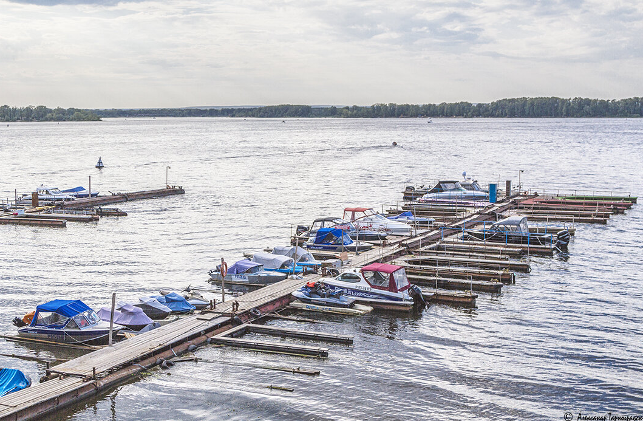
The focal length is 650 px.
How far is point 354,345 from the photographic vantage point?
27.1m

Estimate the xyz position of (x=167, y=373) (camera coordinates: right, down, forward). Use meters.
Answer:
(-5.51, 5.83, 23.40)

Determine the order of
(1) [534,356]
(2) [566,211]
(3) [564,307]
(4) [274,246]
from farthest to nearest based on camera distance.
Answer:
1. (2) [566,211]
2. (4) [274,246]
3. (3) [564,307]
4. (1) [534,356]

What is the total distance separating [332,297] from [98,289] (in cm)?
1304

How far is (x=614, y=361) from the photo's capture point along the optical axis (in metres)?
25.8

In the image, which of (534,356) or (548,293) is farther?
(548,293)

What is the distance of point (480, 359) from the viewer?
2572 centimetres

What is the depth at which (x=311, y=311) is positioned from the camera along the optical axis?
31.8 m

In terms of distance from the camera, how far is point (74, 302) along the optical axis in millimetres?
27368

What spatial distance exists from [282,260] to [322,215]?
24.4 meters

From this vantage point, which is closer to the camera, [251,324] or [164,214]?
[251,324]

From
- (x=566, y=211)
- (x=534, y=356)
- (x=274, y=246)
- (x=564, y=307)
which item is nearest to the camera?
(x=534, y=356)

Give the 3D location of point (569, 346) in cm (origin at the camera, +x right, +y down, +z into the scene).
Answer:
(1026, 562, 2719)

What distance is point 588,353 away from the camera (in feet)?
86.7

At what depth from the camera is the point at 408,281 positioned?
3601 cm

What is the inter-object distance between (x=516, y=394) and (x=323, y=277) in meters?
14.6

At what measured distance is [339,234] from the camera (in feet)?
143

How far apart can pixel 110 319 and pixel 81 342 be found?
225cm

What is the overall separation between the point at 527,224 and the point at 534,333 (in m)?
23.4

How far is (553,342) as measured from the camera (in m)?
27.6

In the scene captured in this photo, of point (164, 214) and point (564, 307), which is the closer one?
point (564, 307)

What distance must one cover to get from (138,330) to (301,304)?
26.4 feet

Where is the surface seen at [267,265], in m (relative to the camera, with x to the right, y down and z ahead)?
(-3.12, 3.19, 37.68)
